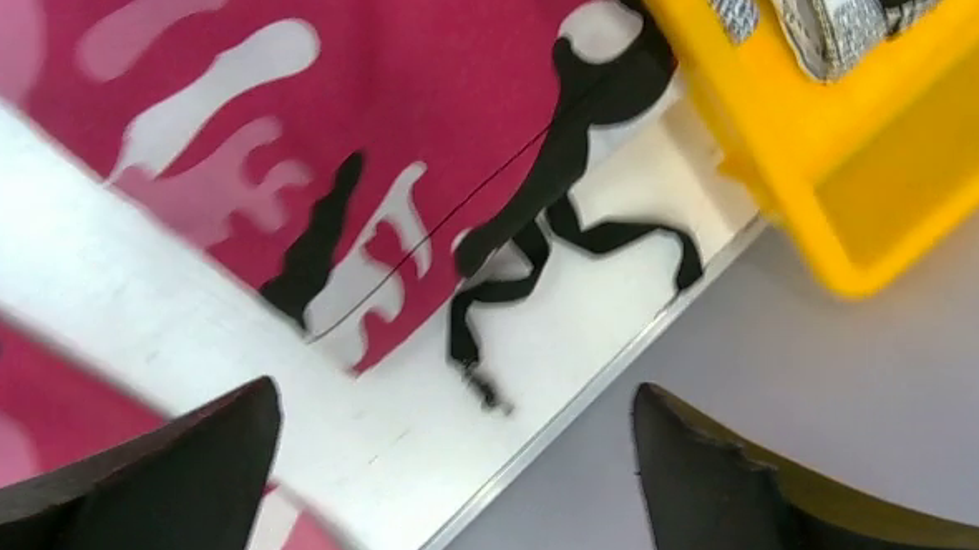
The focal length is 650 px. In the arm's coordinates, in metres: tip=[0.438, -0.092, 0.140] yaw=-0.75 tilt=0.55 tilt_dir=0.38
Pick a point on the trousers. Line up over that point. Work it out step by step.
Trousers: at (365, 67)
Spot straight below the gripper: (390, 255)
Offset right in the image ≈ -0.005 m
Offset up in the image ≈ 0.069 m
Image right, in the arm's axes = (cos(yaw), sin(yaw)) = (cos(-0.75), sin(-0.75)) = (0.732, -0.682)
Image up, in the arm's axes = (-sin(yaw), cos(yaw)) = (0.682, 0.732)
Move = offset right * image right + offset up * image up = -0.005 * (0.732, -0.682) + 0.069 * (0.682, 0.732) = (0.043, 0.054) m
Target = tip + move = (0.438, -0.092) + (0.043, 0.054) = (0.481, -0.038) m
Length of the move = sqrt(0.043^2 + 0.054^2) = 0.069 m
Lined up already (within 0.02 m)? 0.069 >= 0.02, so no
